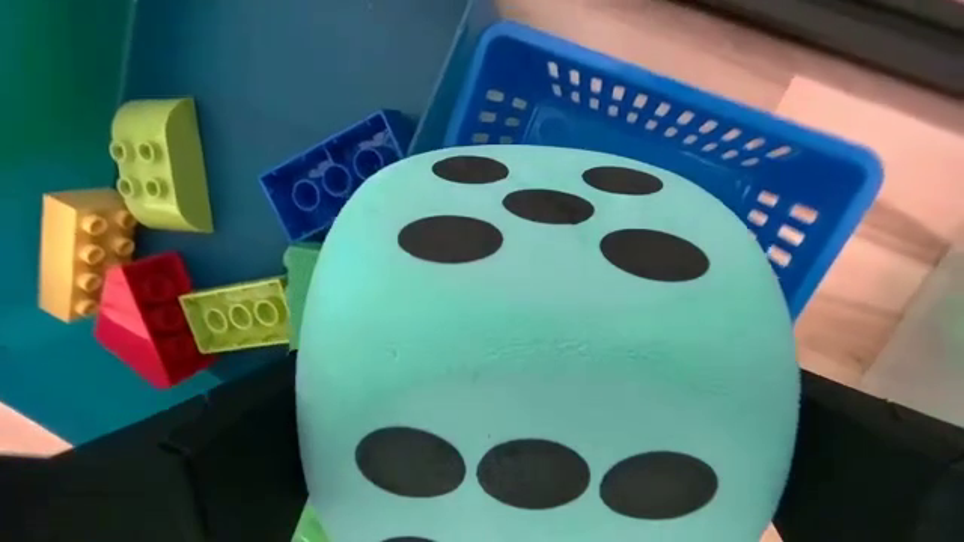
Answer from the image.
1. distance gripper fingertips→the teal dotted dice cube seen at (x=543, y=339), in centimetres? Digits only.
4
